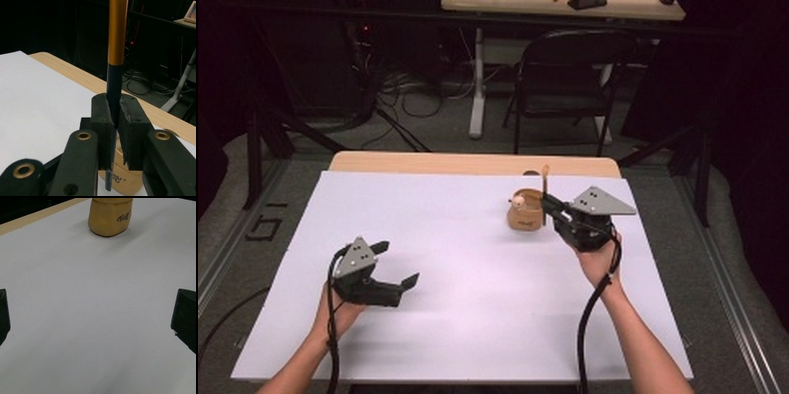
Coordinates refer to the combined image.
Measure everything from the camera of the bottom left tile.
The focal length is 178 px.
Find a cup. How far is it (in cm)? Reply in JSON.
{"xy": [110, 217], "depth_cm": 31.1}
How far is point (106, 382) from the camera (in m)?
0.16
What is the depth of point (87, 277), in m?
0.26
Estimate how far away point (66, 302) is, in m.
0.23
